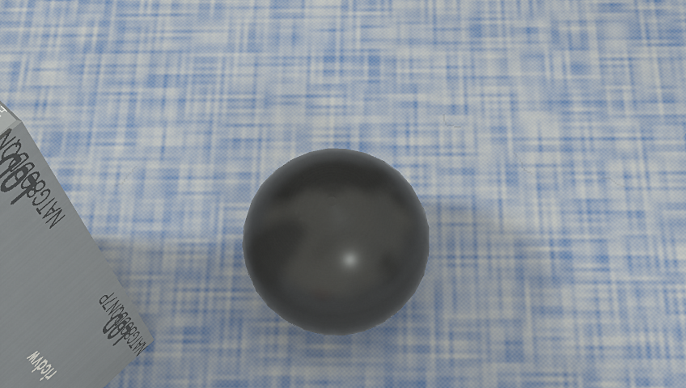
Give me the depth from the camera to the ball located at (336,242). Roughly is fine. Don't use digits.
fourteen inches
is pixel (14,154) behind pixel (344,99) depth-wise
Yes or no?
no
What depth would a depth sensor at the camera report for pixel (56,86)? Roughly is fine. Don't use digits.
eighteen inches
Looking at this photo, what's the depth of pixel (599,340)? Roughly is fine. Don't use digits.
sixteen inches
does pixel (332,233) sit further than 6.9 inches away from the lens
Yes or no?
yes
